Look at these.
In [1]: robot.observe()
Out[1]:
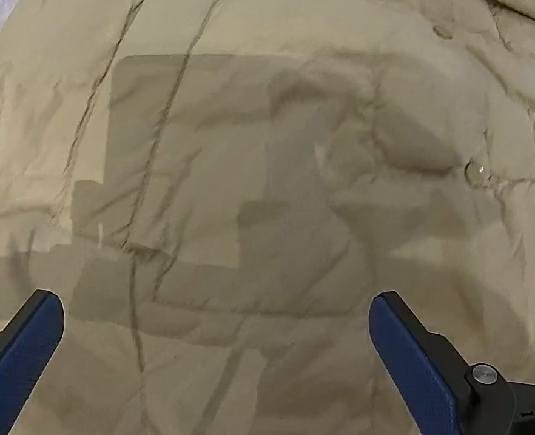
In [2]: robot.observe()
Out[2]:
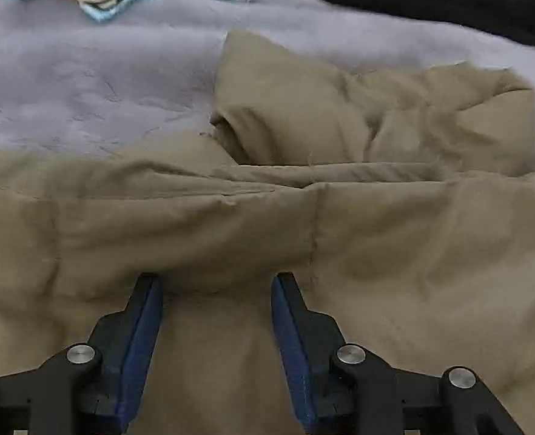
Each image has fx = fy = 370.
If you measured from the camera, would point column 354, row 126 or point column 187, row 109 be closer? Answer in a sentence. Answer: Point column 354, row 126 is the nearer one.
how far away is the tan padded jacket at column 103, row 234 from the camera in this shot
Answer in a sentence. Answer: The camera is 119 millimetres from the tan padded jacket at column 103, row 234.
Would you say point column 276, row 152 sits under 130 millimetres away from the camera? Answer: No
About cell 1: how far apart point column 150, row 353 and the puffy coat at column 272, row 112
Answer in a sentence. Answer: The distance is about 128 millimetres.
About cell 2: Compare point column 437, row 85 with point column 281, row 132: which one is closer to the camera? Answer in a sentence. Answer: The nearer one is point column 281, row 132.
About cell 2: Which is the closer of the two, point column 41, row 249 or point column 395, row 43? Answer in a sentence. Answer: It's point column 41, row 249.
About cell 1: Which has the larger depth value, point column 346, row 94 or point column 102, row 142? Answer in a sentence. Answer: Point column 346, row 94 is the more distant one.
